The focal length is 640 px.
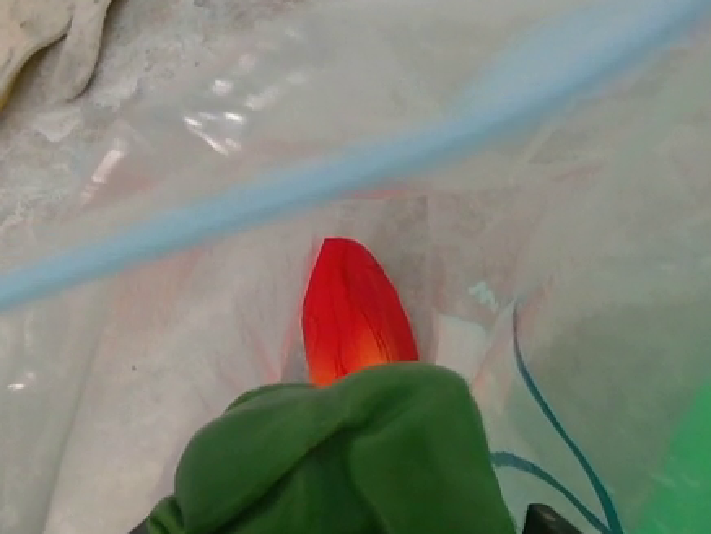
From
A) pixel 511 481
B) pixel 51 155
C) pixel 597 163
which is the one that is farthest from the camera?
pixel 51 155

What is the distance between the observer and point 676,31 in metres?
0.293

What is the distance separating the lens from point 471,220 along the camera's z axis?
0.984 feet

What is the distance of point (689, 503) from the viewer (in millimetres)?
238

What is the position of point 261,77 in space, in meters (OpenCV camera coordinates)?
(-0.054, -0.107, 0.366)

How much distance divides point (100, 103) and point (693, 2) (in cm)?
33.2

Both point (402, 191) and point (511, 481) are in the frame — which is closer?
point (511, 481)

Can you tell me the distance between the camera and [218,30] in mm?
387

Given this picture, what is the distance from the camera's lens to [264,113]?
358mm

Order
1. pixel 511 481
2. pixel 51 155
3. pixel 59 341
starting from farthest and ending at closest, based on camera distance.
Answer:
pixel 51 155 > pixel 59 341 > pixel 511 481

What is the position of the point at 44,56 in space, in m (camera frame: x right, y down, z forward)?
(-0.212, -0.143, 0.435)

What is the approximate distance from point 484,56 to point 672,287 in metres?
0.143

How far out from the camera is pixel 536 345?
0.274 m

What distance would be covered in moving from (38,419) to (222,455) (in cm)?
31.6

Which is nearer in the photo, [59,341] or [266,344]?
[266,344]

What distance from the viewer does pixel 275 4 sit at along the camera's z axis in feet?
1.237

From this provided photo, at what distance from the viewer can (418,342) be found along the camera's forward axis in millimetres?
292

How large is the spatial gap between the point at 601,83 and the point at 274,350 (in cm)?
19.8

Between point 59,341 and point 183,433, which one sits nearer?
point 183,433

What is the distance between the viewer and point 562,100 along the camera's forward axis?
302mm

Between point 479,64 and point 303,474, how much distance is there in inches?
10.93

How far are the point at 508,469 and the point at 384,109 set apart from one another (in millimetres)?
185

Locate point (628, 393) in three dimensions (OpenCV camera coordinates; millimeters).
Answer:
(110, 51, 256)
